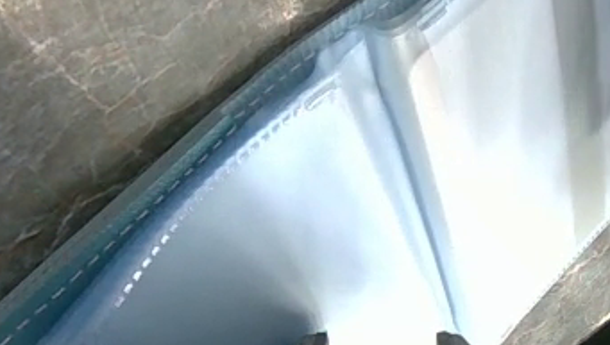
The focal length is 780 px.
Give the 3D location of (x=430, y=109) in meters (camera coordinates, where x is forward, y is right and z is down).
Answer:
(0.138, 0.022, -0.011)

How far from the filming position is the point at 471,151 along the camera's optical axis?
15.1 cm

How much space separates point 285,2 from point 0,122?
4.4cm

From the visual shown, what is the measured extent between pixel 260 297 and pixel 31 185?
0.043 m

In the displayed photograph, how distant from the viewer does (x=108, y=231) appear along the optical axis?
0.371ft

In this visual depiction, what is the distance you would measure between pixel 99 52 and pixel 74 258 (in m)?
0.029

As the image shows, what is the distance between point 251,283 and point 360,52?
0.137 ft

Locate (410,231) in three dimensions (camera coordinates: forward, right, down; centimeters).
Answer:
(15.0, 2.1, 1.2)

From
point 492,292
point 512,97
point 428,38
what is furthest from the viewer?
point 492,292

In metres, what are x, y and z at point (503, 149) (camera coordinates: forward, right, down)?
(0.157, 0.041, -0.005)

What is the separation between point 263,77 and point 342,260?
39 millimetres

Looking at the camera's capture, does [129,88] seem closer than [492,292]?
Yes

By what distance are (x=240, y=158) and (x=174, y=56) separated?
1.7 centimetres

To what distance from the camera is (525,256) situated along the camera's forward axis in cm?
18.1

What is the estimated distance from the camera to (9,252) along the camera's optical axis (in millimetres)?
108

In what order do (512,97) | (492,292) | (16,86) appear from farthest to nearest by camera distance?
(492,292) > (512,97) > (16,86)

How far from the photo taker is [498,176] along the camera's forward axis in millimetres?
160

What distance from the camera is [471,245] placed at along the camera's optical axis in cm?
16.5

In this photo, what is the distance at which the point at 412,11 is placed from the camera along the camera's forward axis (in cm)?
13.0

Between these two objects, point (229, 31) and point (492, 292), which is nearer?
point (229, 31)

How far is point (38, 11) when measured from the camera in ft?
0.322

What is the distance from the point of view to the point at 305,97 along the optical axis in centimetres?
12.1
